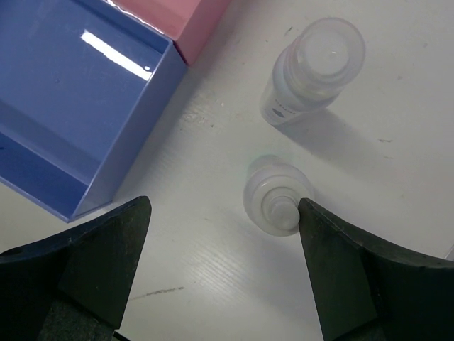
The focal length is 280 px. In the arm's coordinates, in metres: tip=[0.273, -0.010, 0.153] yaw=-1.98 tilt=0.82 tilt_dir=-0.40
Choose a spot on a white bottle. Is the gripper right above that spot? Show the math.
White bottle: at (313, 70)
Where the gripper would land: (229, 180)
Error right in the image ≈ 0.043 m
Error up in the image ≈ 0.065 m
Image right, in the arm's axes = (cos(yaw), sin(yaw)) = (cos(-1.98), sin(-1.98)) = (-0.398, -0.917)
Image up, in the arm's axes = (-sin(yaw), cos(yaw)) = (0.917, -0.398)
Move = error right × image right + error up × image up = 0.043 × (-0.398, -0.917) + 0.065 × (0.917, -0.398) = (0.042, -0.065) m
New position = tip + move = (0.273, -0.010) + (0.042, -0.065) = (0.315, -0.075) m
Distance to move = √(0.042² + (-0.065)²) = 0.077 m
Lined up (within 0.02 m)? 0.077 ≥ 0.02, so no
